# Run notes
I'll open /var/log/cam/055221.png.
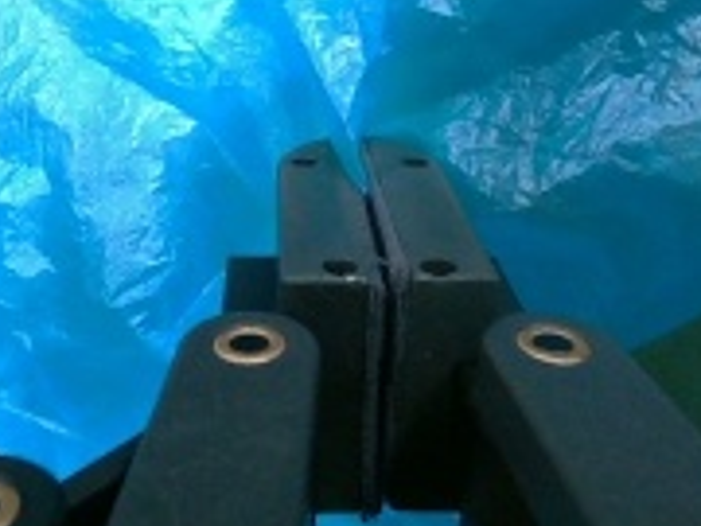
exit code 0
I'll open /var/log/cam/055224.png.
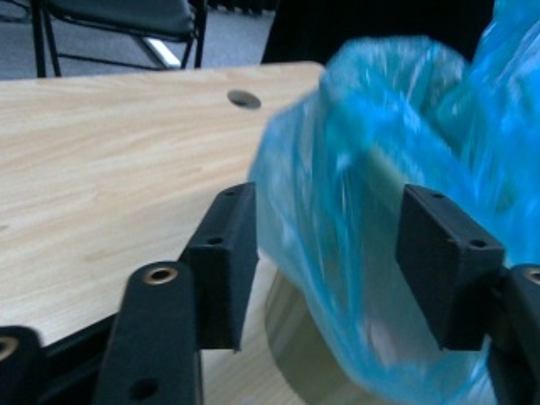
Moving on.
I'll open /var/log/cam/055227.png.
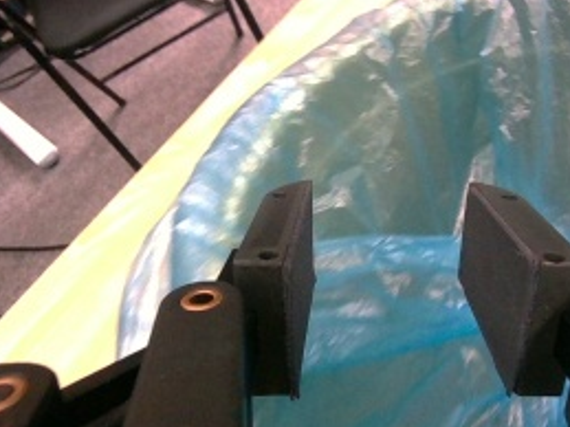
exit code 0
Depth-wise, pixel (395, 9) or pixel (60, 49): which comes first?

pixel (395, 9)

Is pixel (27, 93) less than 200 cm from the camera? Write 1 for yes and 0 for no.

1

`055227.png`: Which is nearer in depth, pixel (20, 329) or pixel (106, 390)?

pixel (106, 390)

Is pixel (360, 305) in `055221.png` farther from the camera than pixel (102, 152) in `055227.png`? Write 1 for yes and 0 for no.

0

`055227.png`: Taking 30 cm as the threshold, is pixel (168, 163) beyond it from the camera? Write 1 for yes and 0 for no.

1

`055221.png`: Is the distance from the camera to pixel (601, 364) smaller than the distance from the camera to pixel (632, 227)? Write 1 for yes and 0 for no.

1

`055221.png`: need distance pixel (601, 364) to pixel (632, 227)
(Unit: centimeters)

5.5

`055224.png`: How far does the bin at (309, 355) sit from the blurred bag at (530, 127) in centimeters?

18.4

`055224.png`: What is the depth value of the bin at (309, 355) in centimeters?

24.1

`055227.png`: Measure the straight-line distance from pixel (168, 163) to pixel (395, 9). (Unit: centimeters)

32.8

